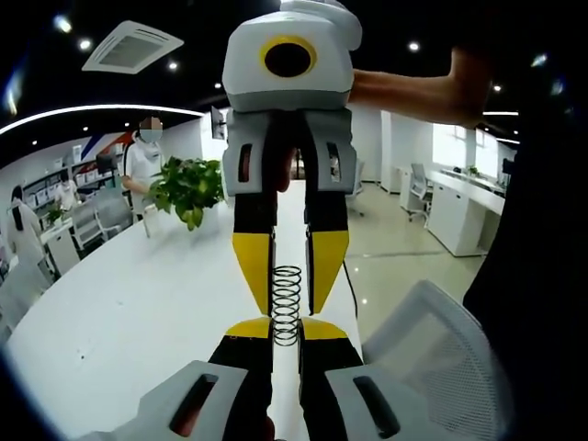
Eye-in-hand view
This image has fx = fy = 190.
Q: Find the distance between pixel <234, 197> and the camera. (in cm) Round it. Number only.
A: 11
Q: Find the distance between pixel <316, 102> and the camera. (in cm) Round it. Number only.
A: 10
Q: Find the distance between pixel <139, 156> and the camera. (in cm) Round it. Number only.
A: 104
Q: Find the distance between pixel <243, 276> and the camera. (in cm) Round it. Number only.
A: 50
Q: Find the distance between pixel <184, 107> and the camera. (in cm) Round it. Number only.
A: 438
